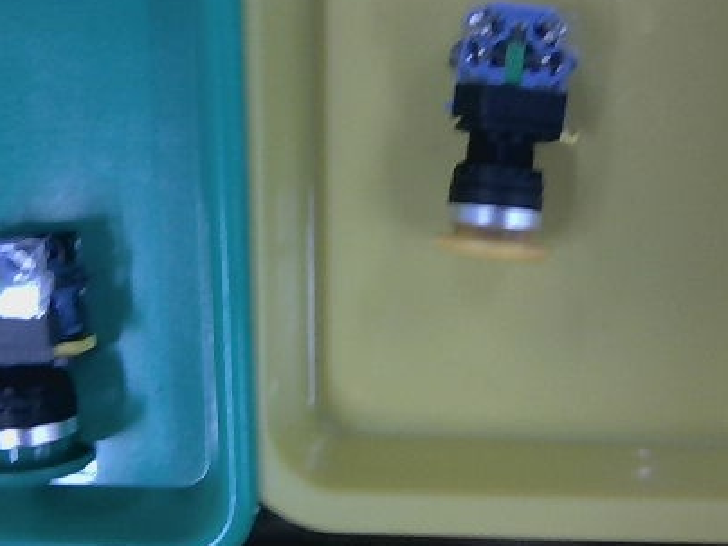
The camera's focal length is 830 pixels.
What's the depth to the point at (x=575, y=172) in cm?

26.9

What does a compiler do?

Translates source code into machine code

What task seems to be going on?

Sorting switches into trays

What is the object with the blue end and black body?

A push-button switch

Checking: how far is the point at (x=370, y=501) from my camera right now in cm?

26.8

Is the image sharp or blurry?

Somewhat blurry

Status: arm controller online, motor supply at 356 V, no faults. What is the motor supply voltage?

The motor supply is at 356 V.

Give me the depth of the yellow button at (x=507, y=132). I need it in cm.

23.4

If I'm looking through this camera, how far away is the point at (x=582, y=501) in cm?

26.4

